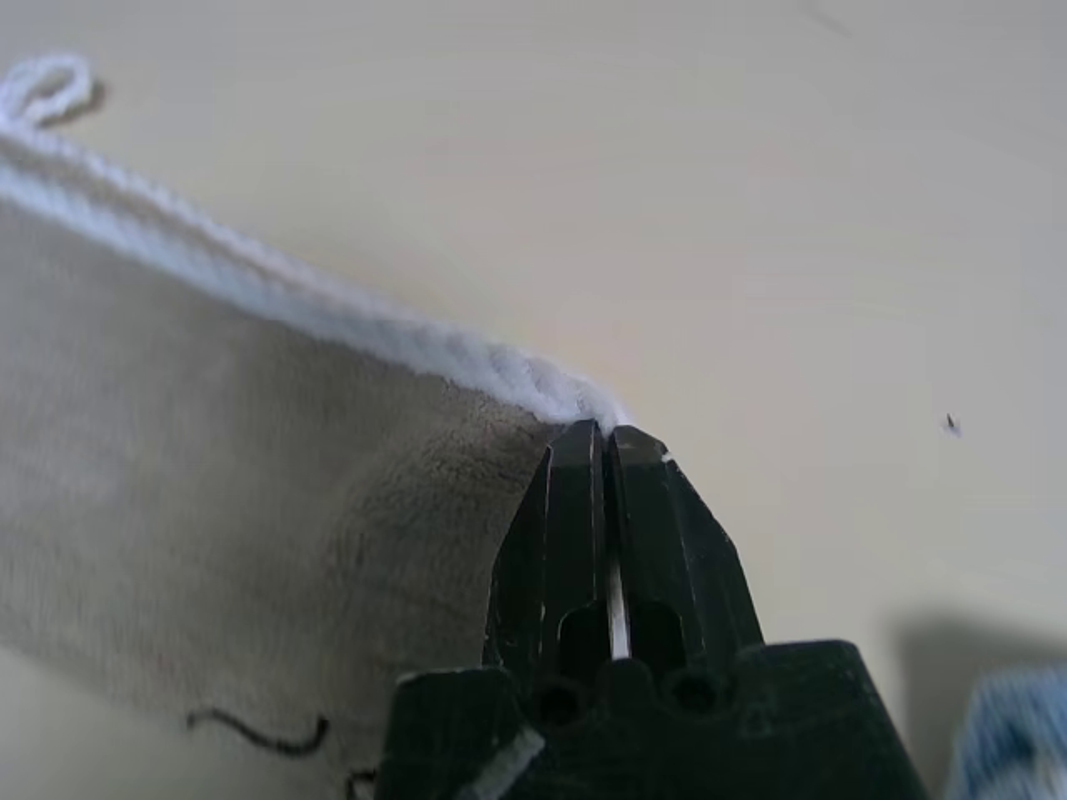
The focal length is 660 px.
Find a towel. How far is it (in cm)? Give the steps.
Location: (269, 467)
Edges: (53, 665), (306, 265)
Apparent size = √((306 - 53)² + (665 - 265)²) = 473 px
True size ≈ 10.0 cm
Depth = focal length × true size / apparent size = 660 × 10.0 / 473 = 14.0 cm
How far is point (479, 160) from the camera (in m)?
0.221
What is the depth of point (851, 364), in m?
0.218
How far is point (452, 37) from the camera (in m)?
0.246
